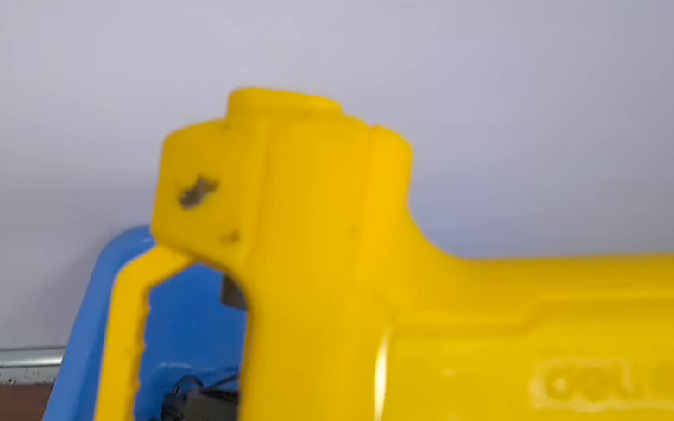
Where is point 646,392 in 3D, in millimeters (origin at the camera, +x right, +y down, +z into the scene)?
(32, 19, 74)

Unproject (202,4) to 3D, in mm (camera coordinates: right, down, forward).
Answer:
(-76, -106, 324)

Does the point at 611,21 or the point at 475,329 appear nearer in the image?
the point at 475,329

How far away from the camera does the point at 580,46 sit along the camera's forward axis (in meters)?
0.407

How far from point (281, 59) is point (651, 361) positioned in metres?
0.308

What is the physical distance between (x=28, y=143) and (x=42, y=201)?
46mm

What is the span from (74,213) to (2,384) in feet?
0.529

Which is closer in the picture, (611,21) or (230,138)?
(230,138)

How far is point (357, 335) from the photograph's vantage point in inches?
2.71

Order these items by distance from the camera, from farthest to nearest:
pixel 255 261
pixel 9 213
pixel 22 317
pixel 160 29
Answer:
pixel 22 317 → pixel 9 213 → pixel 160 29 → pixel 255 261

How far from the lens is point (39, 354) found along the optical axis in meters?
0.453

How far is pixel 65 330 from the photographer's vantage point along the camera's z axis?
45.3 centimetres

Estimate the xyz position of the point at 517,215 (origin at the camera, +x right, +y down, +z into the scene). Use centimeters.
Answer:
(12.7, 0.6, 49.4)

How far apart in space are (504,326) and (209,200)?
0.037 meters

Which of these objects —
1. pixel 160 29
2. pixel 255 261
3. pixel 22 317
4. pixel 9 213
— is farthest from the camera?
pixel 22 317

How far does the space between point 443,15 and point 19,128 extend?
261mm

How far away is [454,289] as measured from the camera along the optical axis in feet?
0.250

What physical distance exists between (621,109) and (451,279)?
41.0 cm

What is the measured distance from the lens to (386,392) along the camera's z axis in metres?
0.070

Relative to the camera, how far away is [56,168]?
0.361 metres

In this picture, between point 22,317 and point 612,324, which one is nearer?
point 612,324

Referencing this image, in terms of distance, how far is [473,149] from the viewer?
1.443 ft

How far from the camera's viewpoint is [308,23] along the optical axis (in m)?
0.349
